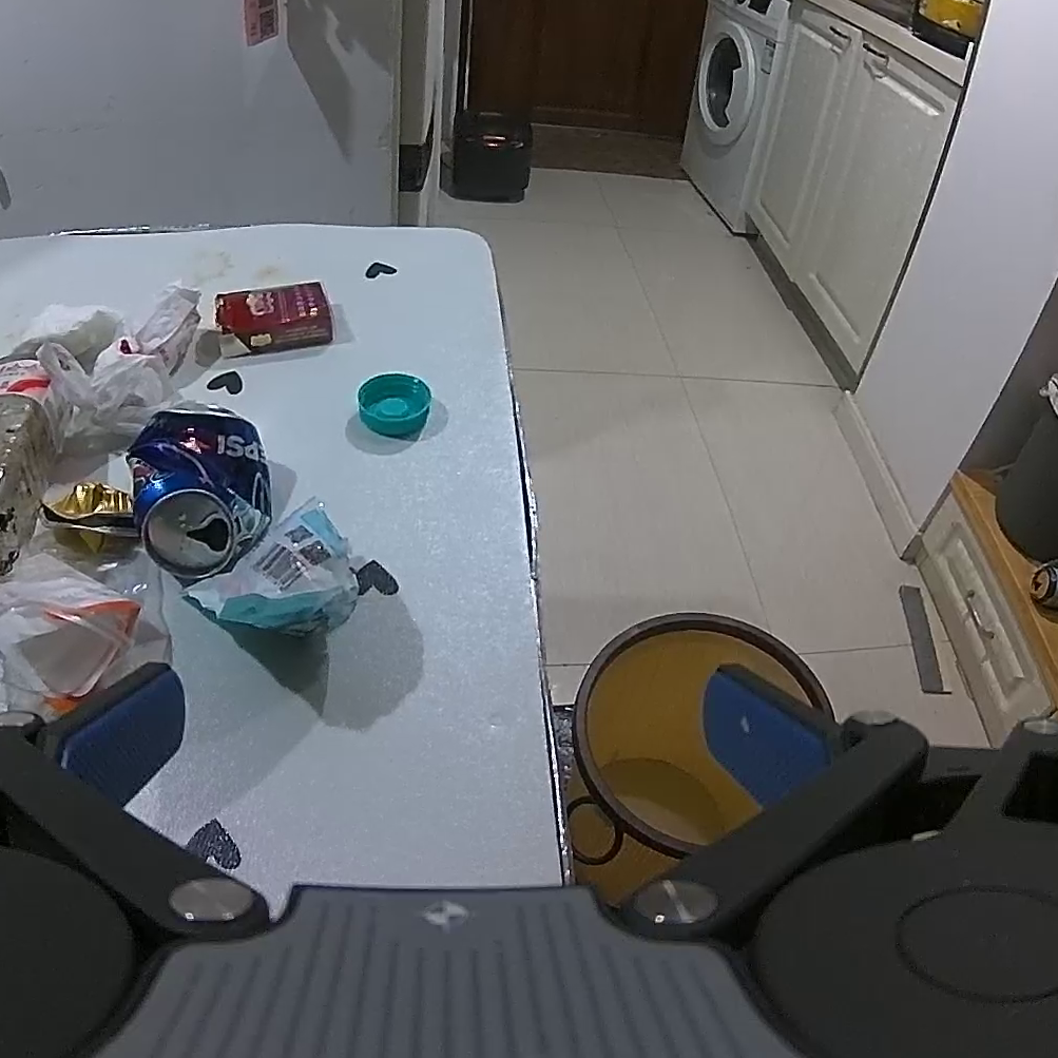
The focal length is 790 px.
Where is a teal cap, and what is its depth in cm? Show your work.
Position in the image: (395, 404)
Opposite edges: (357, 396), (429, 414)
Span in pixels = sqrt((429 - 357)^2 + (414 - 396)^2) = 74 px
True span ≈ 5.2 cm
Distance from the camera = focal length * true span / span in pixels = 790 * 5.2 / 74 = 55.5 cm
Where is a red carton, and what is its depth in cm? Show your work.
Position in the image: (276, 319)
Opposite edges: (216, 326), (332, 312)
Span in pixels = sqrt((332 - 216)^2 + (326 - 312)^2) = 117 px
True span ≈ 9.0 cm
Distance from the camera = focal length * true span / span in pixels = 790 * 9.0 / 117 = 60.8 cm
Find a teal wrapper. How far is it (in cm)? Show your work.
Position in the image: (287, 578)
Opposite edges: (253, 550), (313, 631)
Span in pixels = sqrt((313 - 253)^2 + (631 - 550)^2) = 101 px
True span ≈ 5.0 cm
Distance from the camera = focal length * true span / span in pixels = 790 * 5.0 / 101 = 39.1 cm
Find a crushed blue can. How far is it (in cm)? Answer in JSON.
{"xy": [203, 494], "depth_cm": 41.0}
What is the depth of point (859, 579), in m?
1.42
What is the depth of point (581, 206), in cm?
248.2
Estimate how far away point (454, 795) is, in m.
0.35
